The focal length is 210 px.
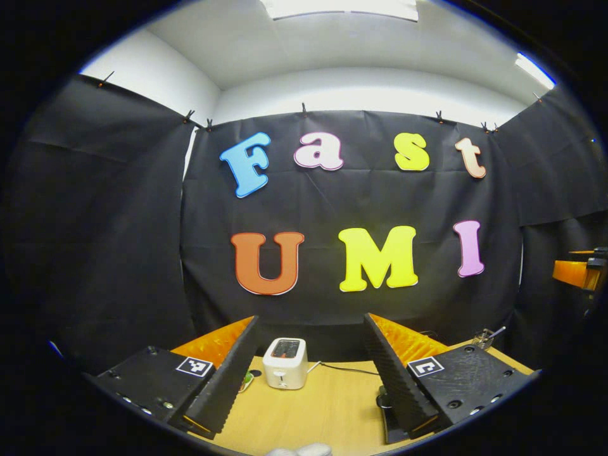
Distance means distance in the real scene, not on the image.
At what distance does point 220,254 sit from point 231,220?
18.5 cm

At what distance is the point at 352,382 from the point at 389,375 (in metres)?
0.644

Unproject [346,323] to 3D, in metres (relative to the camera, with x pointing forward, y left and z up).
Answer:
(0.753, -0.175, -0.461)

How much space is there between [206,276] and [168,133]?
797 mm

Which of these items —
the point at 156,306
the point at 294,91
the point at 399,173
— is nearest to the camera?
the point at 156,306

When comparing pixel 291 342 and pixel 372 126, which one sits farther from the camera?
pixel 372 126

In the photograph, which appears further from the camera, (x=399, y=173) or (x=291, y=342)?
(x=399, y=173)

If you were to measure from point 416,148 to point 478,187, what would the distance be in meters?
0.437

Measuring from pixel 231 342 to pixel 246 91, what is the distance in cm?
206.0

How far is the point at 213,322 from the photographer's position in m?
0.812

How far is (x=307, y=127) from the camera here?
0.923m

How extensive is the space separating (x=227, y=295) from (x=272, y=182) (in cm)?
61.5

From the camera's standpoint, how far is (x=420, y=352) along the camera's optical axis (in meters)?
0.074

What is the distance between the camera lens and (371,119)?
35.99 inches

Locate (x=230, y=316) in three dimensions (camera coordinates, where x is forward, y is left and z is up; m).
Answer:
(0.808, 0.343, -0.457)

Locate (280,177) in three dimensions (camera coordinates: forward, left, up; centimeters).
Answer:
(89.2, 11.0, 26.0)

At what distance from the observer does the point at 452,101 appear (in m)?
0.922

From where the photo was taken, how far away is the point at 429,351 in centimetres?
7.3

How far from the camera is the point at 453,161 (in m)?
0.838

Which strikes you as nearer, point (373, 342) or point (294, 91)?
point (373, 342)

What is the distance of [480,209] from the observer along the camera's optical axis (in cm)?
76.1

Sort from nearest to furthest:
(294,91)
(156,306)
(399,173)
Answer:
1. (156,306)
2. (399,173)
3. (294,91)

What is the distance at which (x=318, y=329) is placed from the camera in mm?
760
